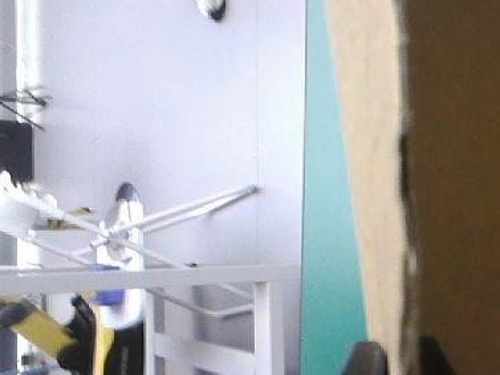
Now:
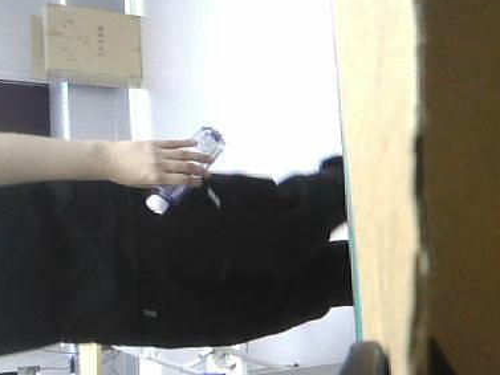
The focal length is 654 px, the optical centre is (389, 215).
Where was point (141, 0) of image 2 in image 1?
out of view
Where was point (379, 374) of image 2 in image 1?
on the gripper
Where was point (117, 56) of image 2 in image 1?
out of view
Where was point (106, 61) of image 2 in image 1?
out of view
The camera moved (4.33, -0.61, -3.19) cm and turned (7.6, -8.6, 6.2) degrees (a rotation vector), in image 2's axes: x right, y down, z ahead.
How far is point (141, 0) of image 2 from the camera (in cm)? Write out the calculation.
In image 1: out of view, so can't triangulate
Estimated depth ~ 443.5 cm
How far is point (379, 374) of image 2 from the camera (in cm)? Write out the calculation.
In image 1: it moves with the camera, so can't triangulate
Estimated depth ~ 10.1 cm
